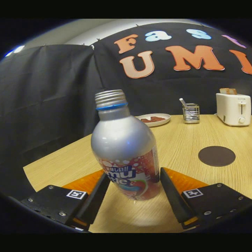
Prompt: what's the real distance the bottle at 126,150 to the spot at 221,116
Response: The estimated distance from the spot at 221,116 to the bottle at 126,150 is 530 millimetres.

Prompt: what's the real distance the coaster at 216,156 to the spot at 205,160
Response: The estimated distance from the spot at 205,160 to the coaster at 216,156 is 35 millimetres.

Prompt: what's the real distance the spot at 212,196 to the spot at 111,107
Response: The estimated distance from the spot at 111,107 to the spot at 212,196 is 118 millimetres.

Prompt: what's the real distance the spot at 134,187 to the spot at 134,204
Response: The estimated distance from the spot at 134,204 to the spot at 134,187 is 59 millimetres.

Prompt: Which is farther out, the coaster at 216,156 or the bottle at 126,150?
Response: Looking at the coaster at 216,156 and the bottle at 126,150, the one further back is the coaster.

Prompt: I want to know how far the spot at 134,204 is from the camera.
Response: The distance between the lens and the spot at 134,204 is 130 millimetres.

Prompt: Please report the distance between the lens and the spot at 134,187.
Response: Relative to the camera, the spot at 134,187 sits at a depth of 109 millimetres.

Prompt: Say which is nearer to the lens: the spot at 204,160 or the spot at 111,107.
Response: In this photo, of the spot at 204,160 and the spot at 111,107, the one closer to the camera is the spot at 111,107.

